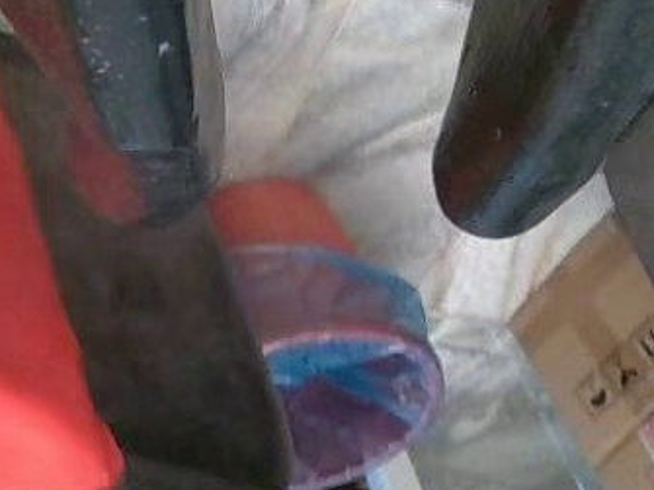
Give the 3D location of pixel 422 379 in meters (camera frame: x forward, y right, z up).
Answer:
(0.759, 0.091, -0.130)

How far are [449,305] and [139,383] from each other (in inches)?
29.89

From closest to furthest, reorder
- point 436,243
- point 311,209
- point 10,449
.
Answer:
point 10,449 → point 311,209 → point 436,243

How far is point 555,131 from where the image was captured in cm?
7.4

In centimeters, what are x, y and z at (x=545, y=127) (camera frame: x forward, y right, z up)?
(7.4, 2.0, 1.1)

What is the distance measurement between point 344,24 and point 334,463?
0.462 m

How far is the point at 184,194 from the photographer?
0.088 m

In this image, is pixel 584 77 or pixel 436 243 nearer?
pixel 584 77

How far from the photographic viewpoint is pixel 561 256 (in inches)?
43.18

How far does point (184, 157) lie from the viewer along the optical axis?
7.8 centimetres

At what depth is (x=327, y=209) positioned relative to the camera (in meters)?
0.876

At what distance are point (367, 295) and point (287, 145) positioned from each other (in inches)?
8.63

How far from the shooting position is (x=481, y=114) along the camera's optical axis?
88 millimetres

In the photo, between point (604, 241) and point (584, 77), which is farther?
point (604, 241)

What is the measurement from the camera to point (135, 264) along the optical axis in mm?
479

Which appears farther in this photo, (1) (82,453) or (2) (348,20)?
(2) (348,20)

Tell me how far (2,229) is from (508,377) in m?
1.123

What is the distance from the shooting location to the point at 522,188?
3.38 inches

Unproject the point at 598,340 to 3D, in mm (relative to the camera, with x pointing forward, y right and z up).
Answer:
(1033, 350, -124)

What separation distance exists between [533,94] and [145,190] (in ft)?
0.134

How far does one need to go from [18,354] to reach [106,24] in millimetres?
216

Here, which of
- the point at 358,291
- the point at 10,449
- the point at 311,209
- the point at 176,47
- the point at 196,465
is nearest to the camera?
the point at 176,47

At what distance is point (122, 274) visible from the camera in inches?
18.36
